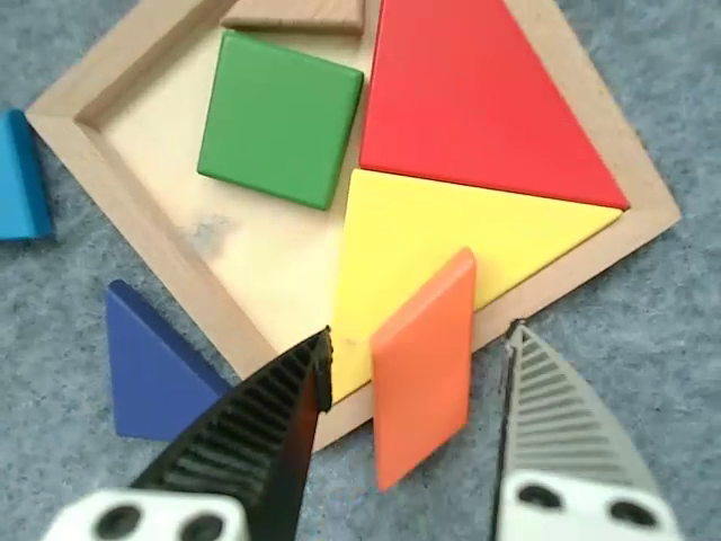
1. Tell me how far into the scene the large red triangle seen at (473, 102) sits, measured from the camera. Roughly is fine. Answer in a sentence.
From the lens, the large red triangle seen at (473, 102) is about 12 cm away.
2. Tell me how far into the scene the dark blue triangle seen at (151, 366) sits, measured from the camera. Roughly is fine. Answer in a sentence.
From the lens, the dark blue triangle seen at (151, 366) is about 15 cm away.
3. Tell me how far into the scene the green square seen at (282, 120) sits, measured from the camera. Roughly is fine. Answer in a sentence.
From the lens, the green square seen at (282, 120) is about 13 cm away.
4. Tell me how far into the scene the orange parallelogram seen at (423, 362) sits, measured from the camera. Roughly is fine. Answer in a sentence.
From the lens, the orange parallelogram seen at (423, 362) is about 13 cm away.
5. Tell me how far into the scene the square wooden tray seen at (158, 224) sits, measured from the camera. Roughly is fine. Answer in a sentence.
From the lens, the square wooden tray seen at (158, 224) is about 14 cm away.
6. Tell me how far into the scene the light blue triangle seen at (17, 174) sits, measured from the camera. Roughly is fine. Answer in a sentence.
From the lens, the light blue triangle seen at (17, 174) is about 14 cm away.
